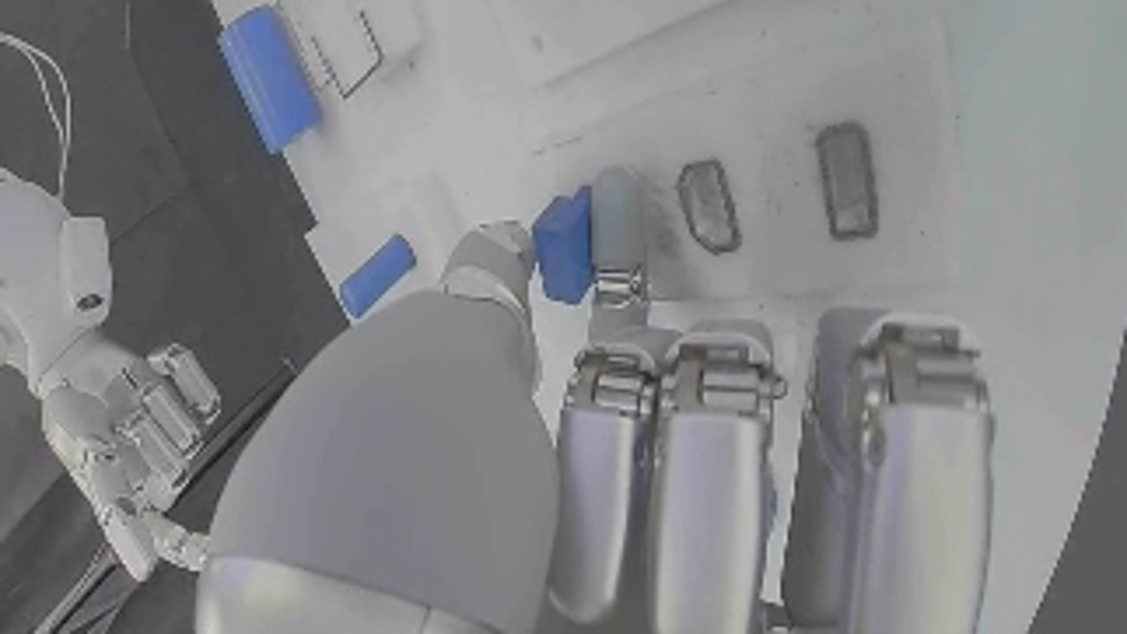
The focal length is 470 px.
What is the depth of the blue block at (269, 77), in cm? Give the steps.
Physical span: about 5.9 cm
Edges: (241, 15), (295, 133)
Span in pixels = sqrt((295 - 241)^2 + (133 - 15)^2) = 130 px
Depth = focal length * physical span / span in pixels = 470 * 5.9 / 130 = 21.3 cm
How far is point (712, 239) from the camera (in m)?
0.13
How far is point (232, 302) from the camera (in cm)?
98.2
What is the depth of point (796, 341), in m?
0.13
